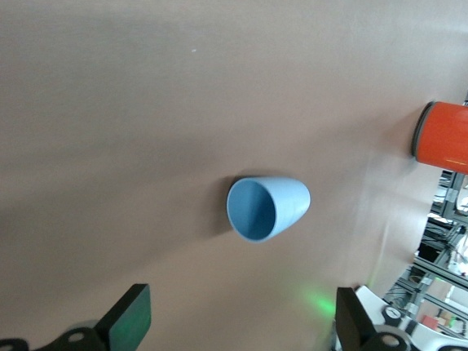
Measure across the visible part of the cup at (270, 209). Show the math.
Actual size ≈ 11.1 cm
Endpoints: (226, 209), (307, 209)
Apparent size = 307 - 226 = 81 px
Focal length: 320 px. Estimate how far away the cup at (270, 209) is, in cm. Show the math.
Distance from the camera = focal length × actual size / apparent size = 320 × 11.1 / 81 = 43.9 cm
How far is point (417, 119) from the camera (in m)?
0.86
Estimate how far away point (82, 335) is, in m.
0.11
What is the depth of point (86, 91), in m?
0.24
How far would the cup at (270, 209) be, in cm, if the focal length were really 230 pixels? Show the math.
Distance from the camera = focal length × actual size / apparent size = 230 × 11.1 / 81 = 31.5 cm
